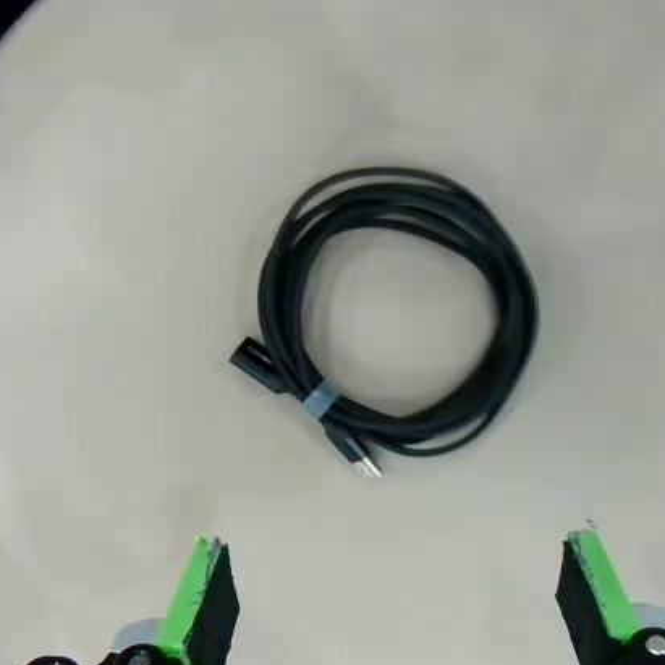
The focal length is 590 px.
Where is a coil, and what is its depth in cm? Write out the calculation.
Position in the image: (397, 314)
Opposite edges: (283, 220), (502, 402)
Size in pixels = √((502 - 283)² + (402 - 220)²) = 285 px
Real size ≈ 14.0 cm
Distance = focal length · real size / size in pixels = 590 · 14.0 / 285 = 29.0 cm
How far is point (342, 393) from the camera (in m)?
0.299
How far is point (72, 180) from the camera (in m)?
0.277
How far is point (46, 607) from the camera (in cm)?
31.4
